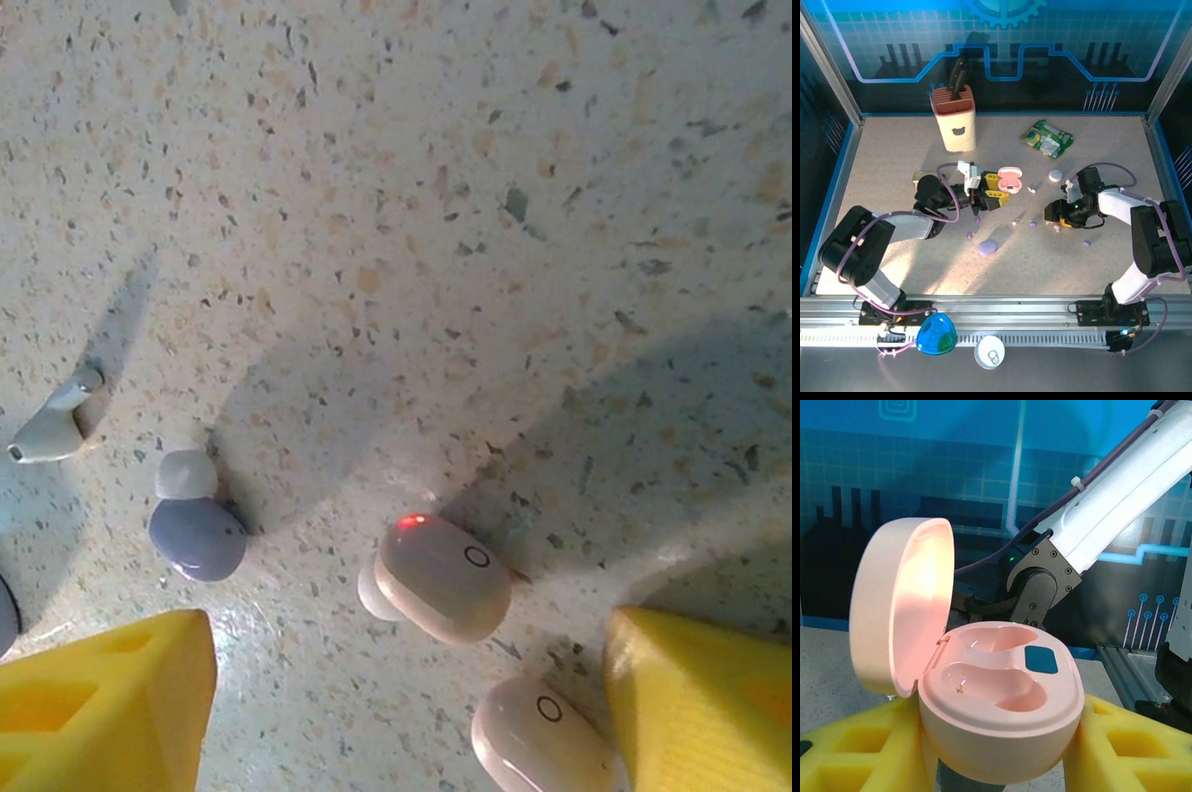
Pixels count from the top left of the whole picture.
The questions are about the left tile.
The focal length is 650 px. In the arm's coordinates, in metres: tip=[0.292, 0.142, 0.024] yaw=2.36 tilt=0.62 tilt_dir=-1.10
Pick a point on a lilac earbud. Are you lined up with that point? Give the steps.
Lilac earbud: at (197, 528)
Where the gripper would land if lowered vertically: (417, 635)
Gap right in the image: about -0.054 m
Gap up in the image: about 0.001 m
Image right, in the arm's axes = (cos(yaw), sin(yaw)) = (cos(2.36), sin(2.36)) = (-0.710, 0.704)
Image up, in the arm's axes = (-sin(yaw), cos(yaw)) = (-0.704, -0.710)
Move = gap right * image right + gap up * image up = -0.054 * (-0.710, 0.704) + 0.001 * (-0.704, -0.710) = (0.038, -0.039) m
Goal = tip + move = (0.292, 0.142) + (0.038, -0.039) = (0.330, 0.103) m
Length of the move = sqrt(0.038^2 + (-0.039)^2) = 0.054 m
Lined up (within 0.02 m)? 0.054 >= 0.02, so no
